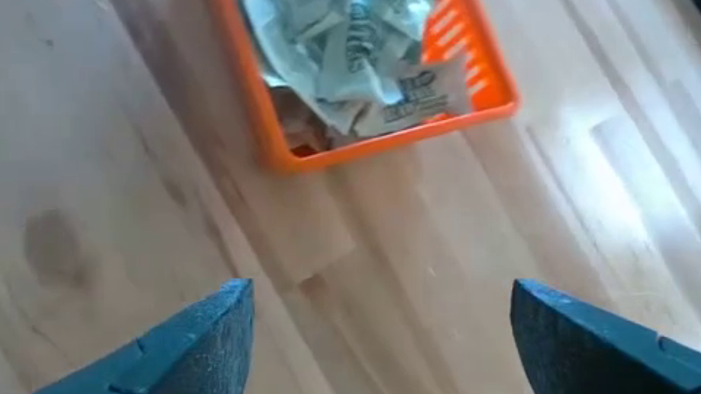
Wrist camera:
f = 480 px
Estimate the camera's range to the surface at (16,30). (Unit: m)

0.192

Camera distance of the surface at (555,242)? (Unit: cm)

27.0

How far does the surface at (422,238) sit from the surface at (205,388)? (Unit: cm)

17.3

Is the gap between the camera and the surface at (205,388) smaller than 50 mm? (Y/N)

N

